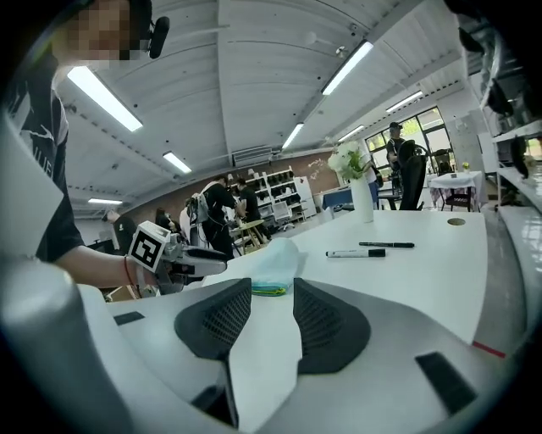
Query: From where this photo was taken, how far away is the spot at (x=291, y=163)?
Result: Its depth is about 14.7 ft.
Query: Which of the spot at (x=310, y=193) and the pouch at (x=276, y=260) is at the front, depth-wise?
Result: The pouch at (x=276, y=260) is nearer the lens.
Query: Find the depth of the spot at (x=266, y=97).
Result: I'd estimate 6.2 ft.
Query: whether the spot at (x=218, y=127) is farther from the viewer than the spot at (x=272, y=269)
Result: Yes.
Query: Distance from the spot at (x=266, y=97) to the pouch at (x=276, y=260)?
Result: They're about 9.2 ft apart.
